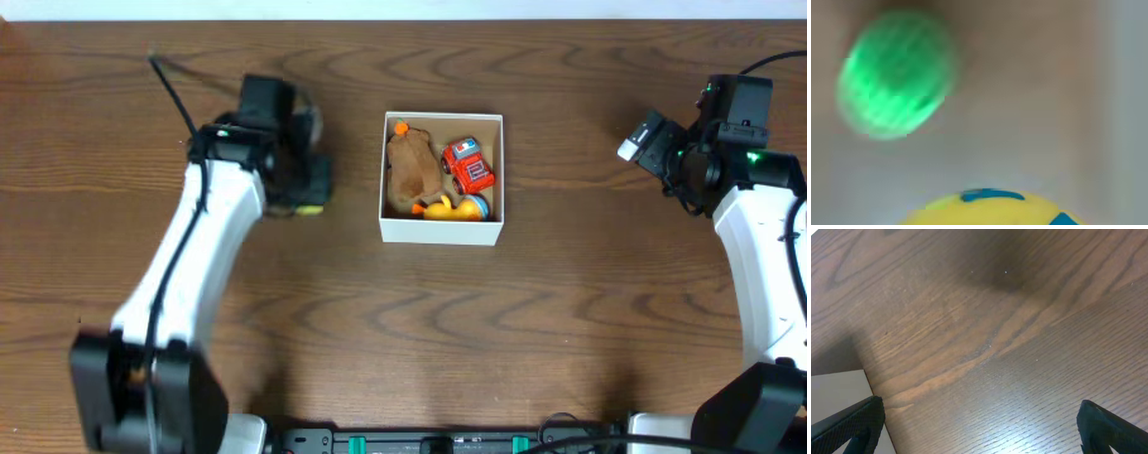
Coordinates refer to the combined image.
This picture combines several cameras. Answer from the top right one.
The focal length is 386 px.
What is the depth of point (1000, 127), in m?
0.232
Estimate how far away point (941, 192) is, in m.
0.233
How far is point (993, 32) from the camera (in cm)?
22.4
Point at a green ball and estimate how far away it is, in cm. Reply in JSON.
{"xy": [897, 72], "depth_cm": 19.3}
